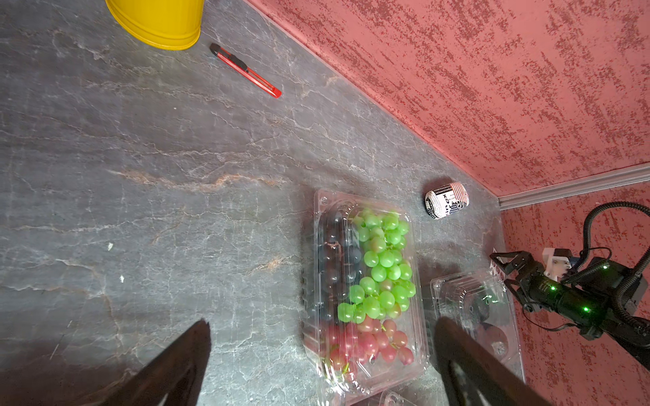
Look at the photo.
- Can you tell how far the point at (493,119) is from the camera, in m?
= 0.507
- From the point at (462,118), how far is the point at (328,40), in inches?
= 13.4
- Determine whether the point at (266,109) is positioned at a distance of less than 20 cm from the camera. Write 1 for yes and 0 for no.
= 0
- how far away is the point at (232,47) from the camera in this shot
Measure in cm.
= 32.3
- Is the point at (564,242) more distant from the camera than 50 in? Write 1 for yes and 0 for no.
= 0
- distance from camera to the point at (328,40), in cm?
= 41.8
